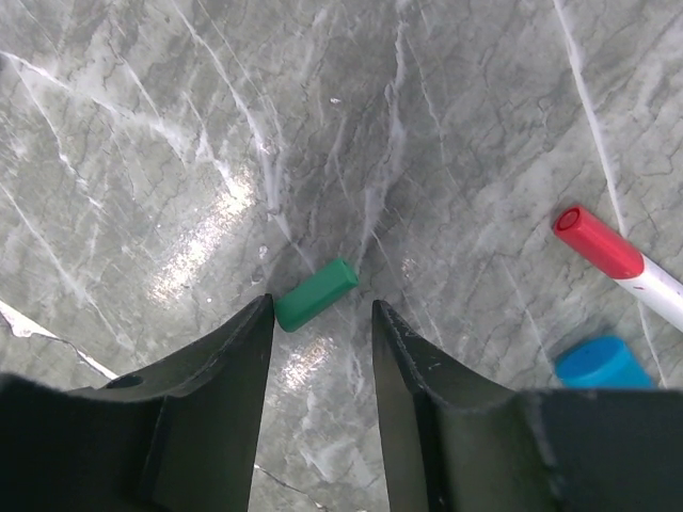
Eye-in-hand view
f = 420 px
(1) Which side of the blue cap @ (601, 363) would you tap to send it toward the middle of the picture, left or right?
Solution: Right
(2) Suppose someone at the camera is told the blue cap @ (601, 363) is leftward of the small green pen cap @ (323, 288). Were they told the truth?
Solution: No
